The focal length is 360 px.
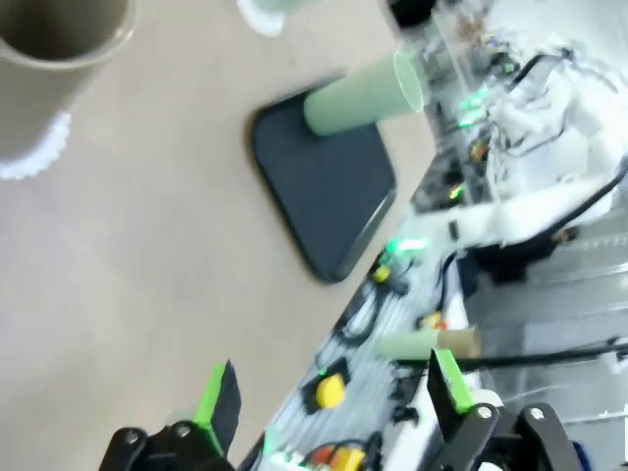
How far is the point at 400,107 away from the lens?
426mm

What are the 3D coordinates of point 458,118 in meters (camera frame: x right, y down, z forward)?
(1.007, -0.853, 2.250)

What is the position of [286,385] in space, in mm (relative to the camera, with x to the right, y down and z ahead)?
(-34, 175, 411)

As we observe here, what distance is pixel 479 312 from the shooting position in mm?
3640

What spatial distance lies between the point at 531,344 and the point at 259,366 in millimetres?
3569

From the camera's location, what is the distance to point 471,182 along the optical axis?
224.1 cm

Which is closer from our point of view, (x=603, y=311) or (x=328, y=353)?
(x=328, y=353)

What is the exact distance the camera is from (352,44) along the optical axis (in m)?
0.668

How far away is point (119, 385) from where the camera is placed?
0.255 meters

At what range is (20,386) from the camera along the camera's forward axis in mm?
185

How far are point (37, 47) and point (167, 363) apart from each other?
11.17 inches

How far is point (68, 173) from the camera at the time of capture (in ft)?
0.796

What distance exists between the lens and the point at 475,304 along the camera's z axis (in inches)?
143.52

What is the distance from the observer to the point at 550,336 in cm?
292.9

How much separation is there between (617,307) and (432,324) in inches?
120.99

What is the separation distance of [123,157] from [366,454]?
749 millimetres

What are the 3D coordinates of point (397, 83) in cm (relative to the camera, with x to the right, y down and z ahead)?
(10.3, -19.1, 40.0)

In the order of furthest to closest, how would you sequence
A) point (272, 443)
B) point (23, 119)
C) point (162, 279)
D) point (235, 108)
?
point (272, 443)
point (235, 108)
point (162, 279)
point (23, 119)

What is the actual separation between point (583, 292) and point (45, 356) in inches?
165.20

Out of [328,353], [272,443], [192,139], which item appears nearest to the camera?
[192,139]

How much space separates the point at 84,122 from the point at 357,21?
2.221 ft

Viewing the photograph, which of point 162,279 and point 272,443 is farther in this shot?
point 272,443

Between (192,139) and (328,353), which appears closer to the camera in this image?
(192,139)
